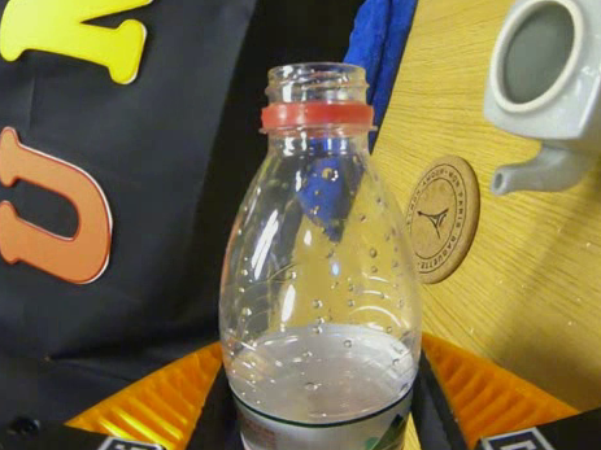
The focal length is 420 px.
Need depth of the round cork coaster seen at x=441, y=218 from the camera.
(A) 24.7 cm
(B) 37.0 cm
A
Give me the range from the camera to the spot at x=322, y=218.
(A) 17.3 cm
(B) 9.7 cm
B
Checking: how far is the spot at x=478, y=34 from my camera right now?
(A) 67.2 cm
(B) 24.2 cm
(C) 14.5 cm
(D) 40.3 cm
B
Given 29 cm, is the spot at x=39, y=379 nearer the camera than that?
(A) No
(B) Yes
A
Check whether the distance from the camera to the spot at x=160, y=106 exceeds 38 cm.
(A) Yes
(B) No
A
